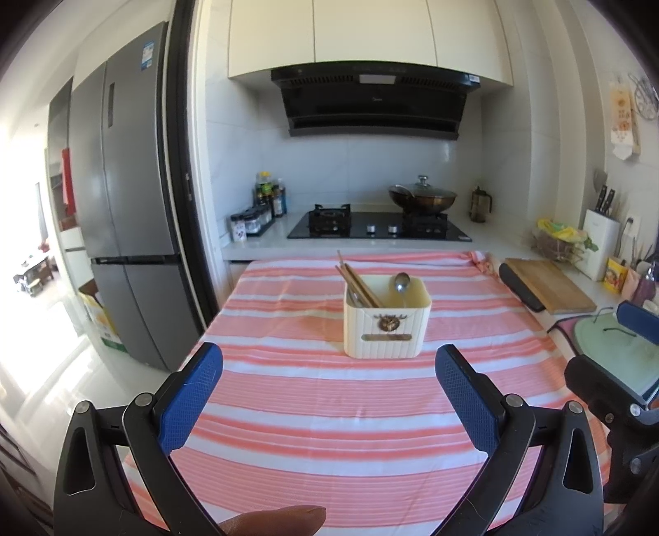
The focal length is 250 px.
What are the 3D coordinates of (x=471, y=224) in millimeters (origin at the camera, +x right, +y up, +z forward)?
(726, 243, 1120)

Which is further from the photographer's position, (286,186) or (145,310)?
(286,186)

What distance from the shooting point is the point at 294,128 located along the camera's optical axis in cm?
112.7

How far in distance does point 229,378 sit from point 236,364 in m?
0.039

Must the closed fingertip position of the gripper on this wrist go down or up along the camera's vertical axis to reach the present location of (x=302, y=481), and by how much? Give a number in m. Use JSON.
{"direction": "down", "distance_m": 0.248}

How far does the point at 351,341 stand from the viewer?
468 millimetres

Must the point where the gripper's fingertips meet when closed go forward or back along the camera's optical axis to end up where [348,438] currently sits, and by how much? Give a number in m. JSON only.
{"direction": "forward", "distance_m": 0.193}

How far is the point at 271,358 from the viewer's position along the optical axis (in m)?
0.483

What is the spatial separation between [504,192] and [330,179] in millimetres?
912

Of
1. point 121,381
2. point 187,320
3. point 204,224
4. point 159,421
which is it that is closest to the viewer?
point 159,421

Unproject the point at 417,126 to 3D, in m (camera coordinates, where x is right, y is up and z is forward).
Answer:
(0.449, 0.727, 1.058)

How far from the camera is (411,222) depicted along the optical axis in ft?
3.424

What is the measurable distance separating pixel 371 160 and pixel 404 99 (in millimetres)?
392

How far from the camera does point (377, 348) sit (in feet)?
1.520

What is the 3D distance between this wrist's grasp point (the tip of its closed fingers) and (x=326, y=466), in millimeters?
281

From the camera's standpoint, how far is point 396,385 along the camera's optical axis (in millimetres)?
412

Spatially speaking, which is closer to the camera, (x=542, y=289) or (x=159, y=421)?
(x=159, y=421)

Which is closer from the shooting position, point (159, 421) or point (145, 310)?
point (159, 421)

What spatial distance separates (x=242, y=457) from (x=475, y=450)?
35.0 cm

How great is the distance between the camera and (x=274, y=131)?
1.218 m

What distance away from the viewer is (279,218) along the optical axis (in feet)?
4.202

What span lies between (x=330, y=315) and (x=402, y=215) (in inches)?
30.13

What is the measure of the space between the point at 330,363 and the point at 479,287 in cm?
52.5

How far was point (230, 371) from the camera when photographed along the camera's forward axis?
450 mm

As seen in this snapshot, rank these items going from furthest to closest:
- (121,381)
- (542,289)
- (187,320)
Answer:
(121,381), (187,320), (542,289)

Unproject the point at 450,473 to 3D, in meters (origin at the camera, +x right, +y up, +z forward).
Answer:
(0.174, -0.282, 0.241)

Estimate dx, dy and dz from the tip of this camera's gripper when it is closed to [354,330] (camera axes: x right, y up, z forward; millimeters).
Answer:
(49, -71, 322)
